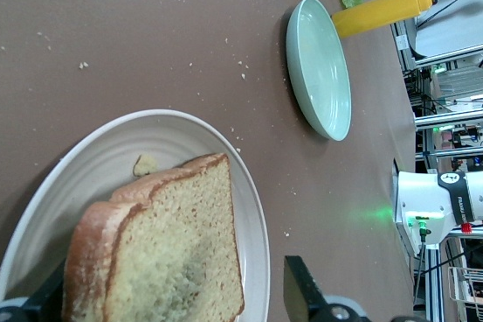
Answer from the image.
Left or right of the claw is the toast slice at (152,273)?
Left.
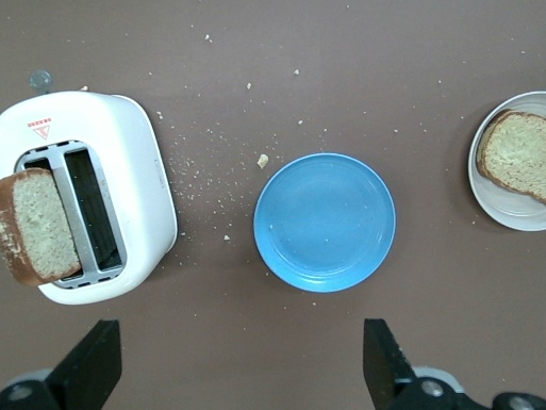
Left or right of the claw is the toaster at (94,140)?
Left.
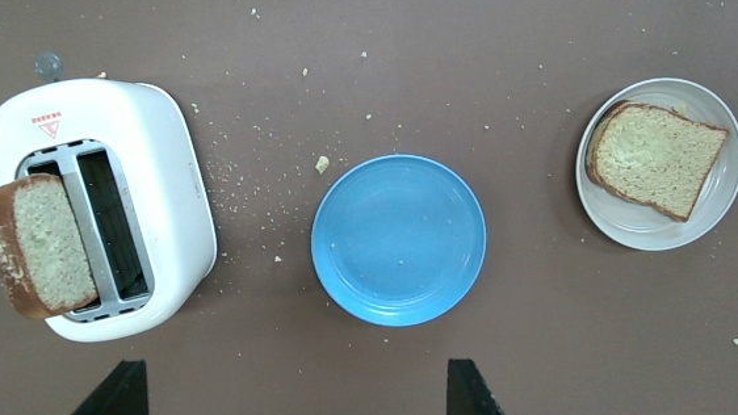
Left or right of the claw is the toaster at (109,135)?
Left.
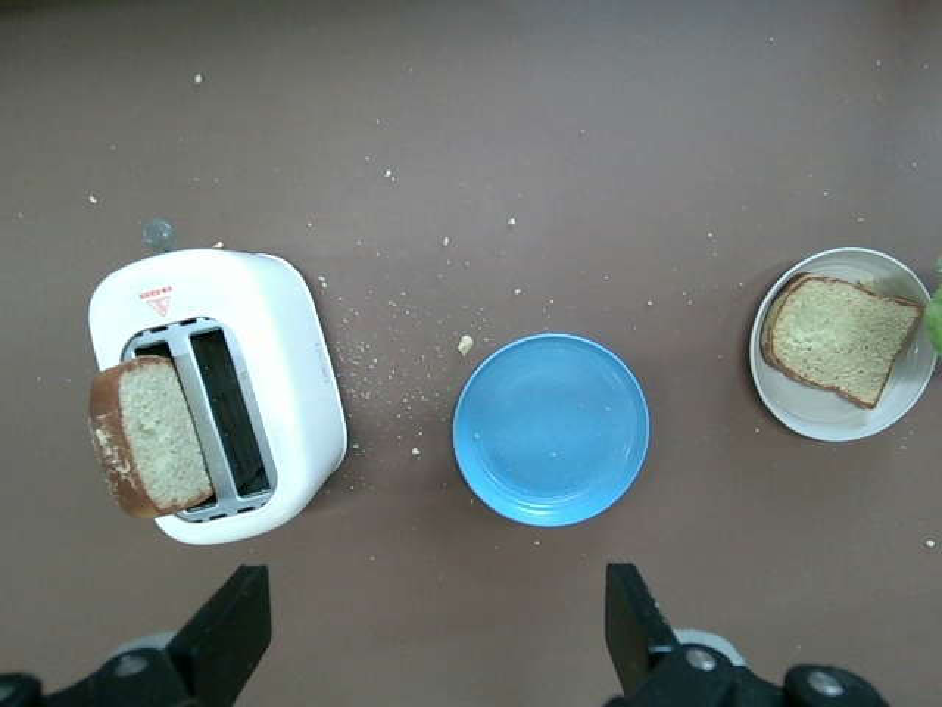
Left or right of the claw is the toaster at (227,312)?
Left.
